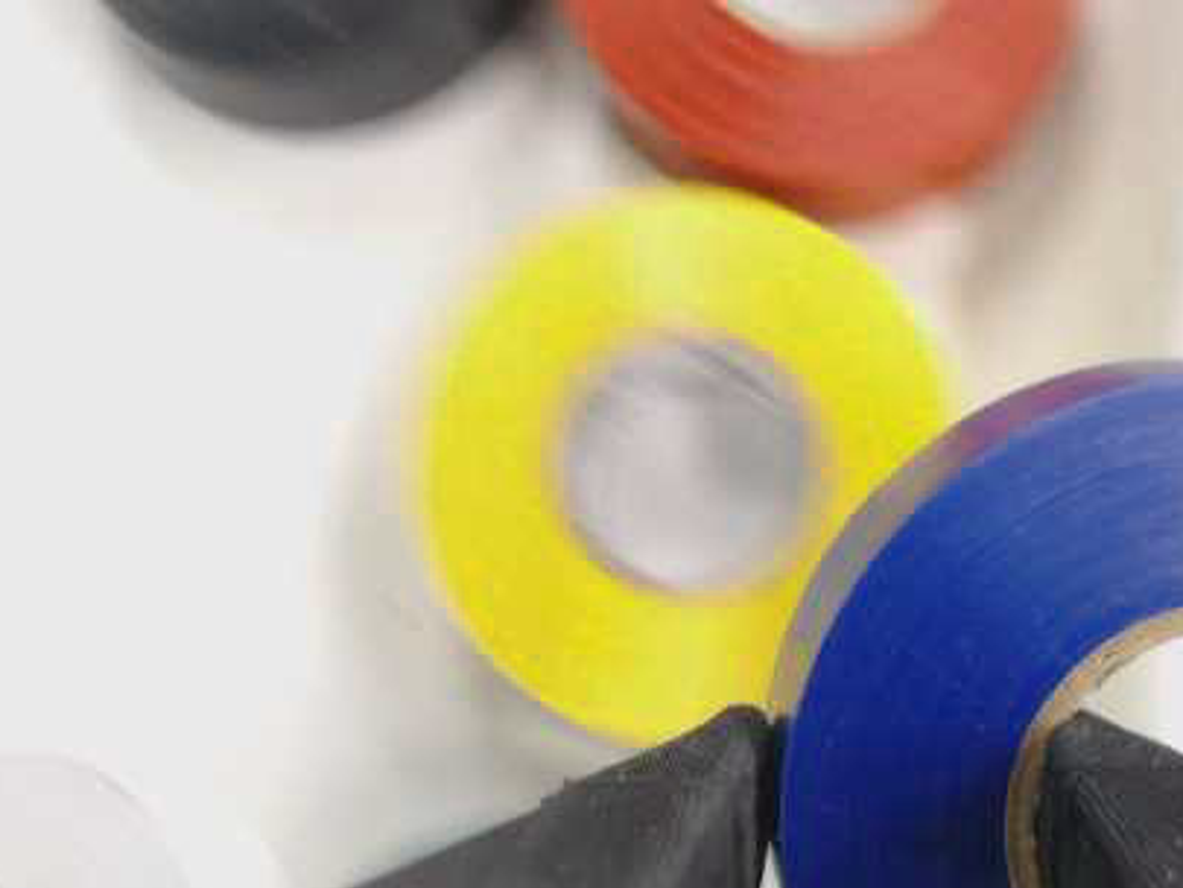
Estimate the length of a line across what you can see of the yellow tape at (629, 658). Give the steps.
Physical size ≈ 7.2 cm
Opposite edges: (508, 673), (805, 222)
Size in pixels = sqrt((805 - 508)^2 + (673 - 222)^2) = 540 px
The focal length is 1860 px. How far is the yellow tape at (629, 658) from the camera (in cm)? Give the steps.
Depth = focal length * physical size / size in pixels = 1860 * 7.2 / 540 = 24.8 cm
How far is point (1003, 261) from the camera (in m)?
0.27
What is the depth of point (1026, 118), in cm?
26.4
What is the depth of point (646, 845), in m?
0.12
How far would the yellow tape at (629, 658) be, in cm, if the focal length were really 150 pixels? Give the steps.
Depth = focal length * physical size / size in pixels = 150 * 7.2 / 540 = 2.0 cm
